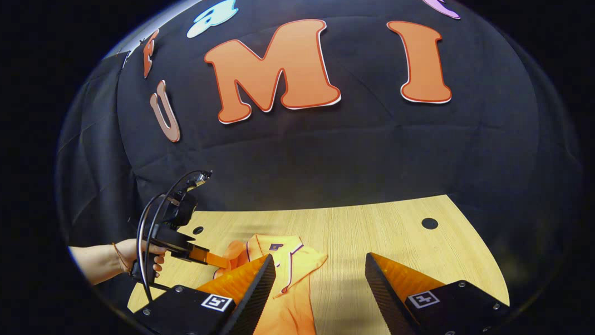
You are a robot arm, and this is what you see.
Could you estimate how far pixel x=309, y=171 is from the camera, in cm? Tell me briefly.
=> The range from the camera to pixel x=309, y=171 is 54.5 cm.
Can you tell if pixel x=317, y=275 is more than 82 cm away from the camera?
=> Nope
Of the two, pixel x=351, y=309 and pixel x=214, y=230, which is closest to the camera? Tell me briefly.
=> In the comparison between pixel x=351, y=309 and pixel x=214, y=230, the closer to the camera is pixel x=351, y=309.
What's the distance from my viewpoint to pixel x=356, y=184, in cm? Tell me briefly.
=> Pixel x=356, y=184 lies at roughly 53.6 cm from the camera.
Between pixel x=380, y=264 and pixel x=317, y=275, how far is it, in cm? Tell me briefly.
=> A straight line from pixel x=317, y=275 to pixel x=380, y=264 would be 30.9 cm long.
